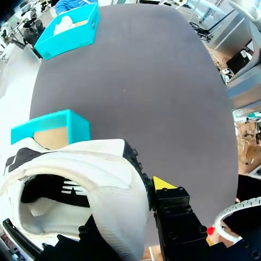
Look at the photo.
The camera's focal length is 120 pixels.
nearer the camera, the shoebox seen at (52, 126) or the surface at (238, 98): the shoebox seen at (52, 126)
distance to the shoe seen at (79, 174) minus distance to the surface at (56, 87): -337 millimeters
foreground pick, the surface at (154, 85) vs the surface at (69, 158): the surface at (69, 158)
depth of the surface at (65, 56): 427 millimeters
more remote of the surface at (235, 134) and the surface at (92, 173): the surface at (235, 134)
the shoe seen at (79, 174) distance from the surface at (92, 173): 9 millimeters
